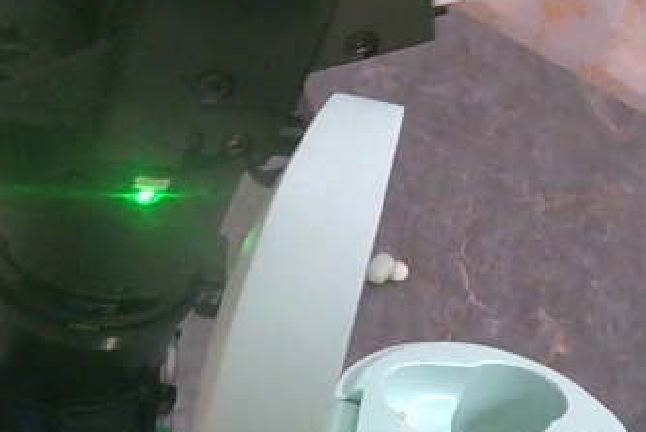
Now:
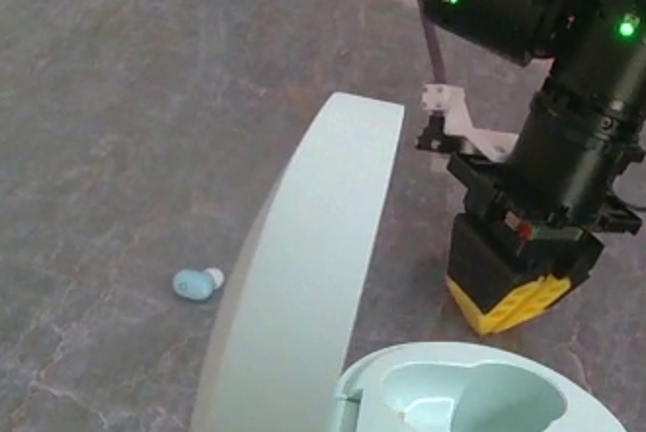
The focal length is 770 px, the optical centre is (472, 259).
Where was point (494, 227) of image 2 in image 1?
hidden
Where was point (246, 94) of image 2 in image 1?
hidden
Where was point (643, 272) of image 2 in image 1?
[531, 198]
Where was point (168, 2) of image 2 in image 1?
out of view
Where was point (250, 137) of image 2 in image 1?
hidden
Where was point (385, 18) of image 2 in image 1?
out of view
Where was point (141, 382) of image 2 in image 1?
hidden
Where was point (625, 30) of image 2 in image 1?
out of view
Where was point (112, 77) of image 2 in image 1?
out of view
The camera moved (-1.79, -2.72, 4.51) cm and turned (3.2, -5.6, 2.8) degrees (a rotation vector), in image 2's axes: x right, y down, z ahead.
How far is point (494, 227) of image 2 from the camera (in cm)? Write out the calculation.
Match in image 1: hidden, so can't triangulate
Depth ≈ 40.8 cm
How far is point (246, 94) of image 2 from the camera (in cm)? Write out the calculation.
Match in image 1: hidden, so can't triangulate
Depth ≈ 57.3 cm
